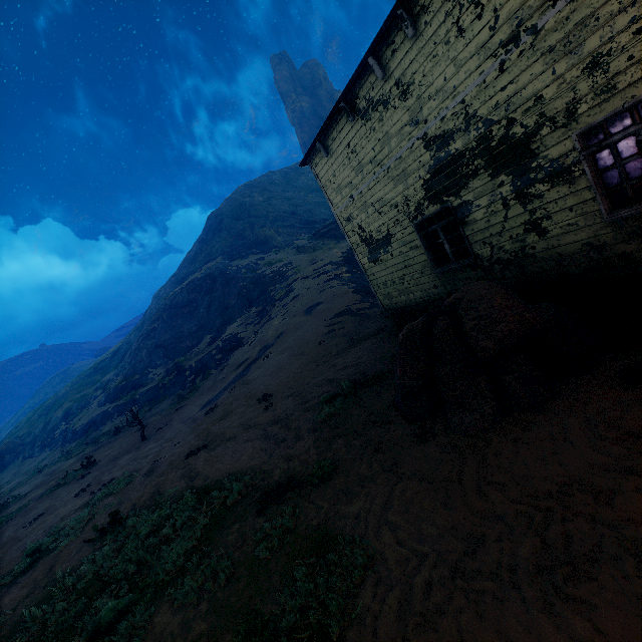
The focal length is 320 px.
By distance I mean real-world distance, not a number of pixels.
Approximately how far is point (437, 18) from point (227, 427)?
1233 centimetres

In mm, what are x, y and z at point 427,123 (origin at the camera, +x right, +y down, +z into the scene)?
(2345, -4327, 7047)

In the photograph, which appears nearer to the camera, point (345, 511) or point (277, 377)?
point (345, 511)

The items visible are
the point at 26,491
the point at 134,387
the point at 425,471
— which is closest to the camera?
the point at 425,471

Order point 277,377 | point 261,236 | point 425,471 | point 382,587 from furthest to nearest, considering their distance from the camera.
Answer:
point 261,236 → point 277,377 → point 425,471 → point 382,587

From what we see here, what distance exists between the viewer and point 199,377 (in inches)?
998

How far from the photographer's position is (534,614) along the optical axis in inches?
104

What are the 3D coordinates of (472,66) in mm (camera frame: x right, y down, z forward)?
(2750, -4601, 5809)

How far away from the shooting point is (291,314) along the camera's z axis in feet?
71.8

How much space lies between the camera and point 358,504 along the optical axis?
4.80 metres

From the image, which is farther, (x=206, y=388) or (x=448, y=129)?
(x=206, y=388)

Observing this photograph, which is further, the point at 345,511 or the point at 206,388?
the point at 206,388

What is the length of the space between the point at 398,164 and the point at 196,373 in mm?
23420

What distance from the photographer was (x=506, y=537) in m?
3.32

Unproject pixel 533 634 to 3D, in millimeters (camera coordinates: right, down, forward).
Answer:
(1670, 2468, 2527)

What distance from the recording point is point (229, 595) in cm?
441

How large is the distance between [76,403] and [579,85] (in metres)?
49.2

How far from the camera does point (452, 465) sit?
4.59 metres

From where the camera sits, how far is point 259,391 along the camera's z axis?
45.0 feet

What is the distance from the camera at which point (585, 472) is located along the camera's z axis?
3.52 meters

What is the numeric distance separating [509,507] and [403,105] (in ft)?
26.0

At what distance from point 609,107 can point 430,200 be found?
361 cm

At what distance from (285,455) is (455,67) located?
342 inches
